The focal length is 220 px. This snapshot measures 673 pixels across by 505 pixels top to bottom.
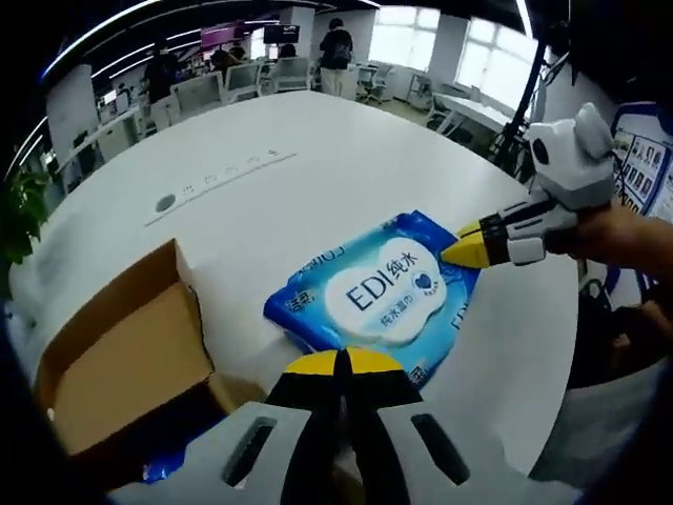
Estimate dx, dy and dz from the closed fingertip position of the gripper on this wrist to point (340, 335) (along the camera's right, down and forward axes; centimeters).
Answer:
(0.0, 0.4, 1.1)

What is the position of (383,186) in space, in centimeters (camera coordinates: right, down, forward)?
(5.9, -9.6, 32.2)

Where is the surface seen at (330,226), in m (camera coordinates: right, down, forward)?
(-0.016, -0.028, 0.258)

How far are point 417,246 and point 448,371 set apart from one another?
0.392ft

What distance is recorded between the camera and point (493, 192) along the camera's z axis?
0.373 meters

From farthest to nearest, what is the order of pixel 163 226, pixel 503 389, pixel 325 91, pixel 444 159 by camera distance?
1. pixel 325 91
2. pixel 444 159
3. pixel 163 226
4. pixel 503 389

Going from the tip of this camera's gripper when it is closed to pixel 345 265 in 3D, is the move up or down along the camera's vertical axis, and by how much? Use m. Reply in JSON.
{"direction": "up", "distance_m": 0.039}

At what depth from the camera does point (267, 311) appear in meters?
0.139

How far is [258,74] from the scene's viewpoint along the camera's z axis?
68.00 inches

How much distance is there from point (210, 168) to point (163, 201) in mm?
106

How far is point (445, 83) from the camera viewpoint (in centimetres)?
314.3

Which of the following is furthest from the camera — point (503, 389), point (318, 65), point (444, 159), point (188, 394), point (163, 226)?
point (318, 65)

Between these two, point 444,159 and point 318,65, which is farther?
point 318,65

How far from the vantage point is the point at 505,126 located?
588 millimetres

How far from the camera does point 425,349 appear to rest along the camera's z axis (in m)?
0.139

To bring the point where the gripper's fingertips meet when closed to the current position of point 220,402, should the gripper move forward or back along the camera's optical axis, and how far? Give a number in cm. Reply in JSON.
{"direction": "back", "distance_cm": 6.0}

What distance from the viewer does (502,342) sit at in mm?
177

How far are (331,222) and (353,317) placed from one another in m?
0.143

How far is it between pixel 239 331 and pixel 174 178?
0.337 metres

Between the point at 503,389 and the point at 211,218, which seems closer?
the point at 503,389

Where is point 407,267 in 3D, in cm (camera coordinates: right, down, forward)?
(5.3, 1.4, 18.0)

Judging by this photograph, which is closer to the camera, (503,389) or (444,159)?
(503,389)

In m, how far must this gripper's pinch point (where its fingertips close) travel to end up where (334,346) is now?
0.011

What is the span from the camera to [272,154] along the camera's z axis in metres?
0.366

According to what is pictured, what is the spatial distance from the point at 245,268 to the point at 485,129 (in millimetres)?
2498

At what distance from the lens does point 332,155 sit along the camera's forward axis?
1.232 feet

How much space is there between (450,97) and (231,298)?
237.0cm
